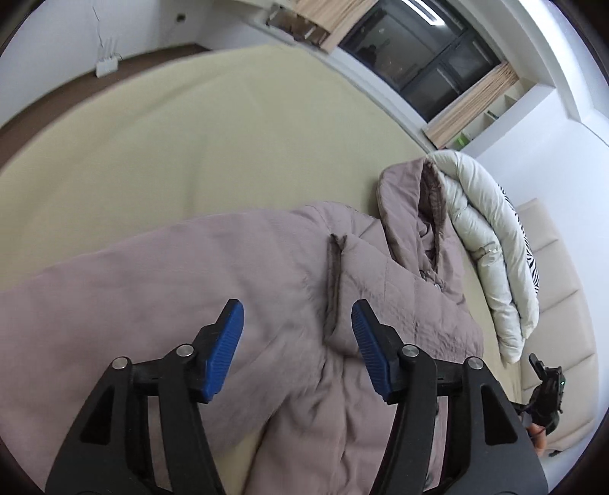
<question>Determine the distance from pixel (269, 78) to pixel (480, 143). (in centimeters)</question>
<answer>247.2 cm</answer>
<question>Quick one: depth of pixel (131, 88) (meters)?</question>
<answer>0.202 m</answer>
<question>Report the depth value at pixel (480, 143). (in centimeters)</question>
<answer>174.1 cm</answer>
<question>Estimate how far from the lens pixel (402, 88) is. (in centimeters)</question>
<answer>218.1 cm</answer>
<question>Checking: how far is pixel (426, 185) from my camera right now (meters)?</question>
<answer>0.419 m</answer>
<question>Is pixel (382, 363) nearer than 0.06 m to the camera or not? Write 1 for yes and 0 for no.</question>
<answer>0</answer>
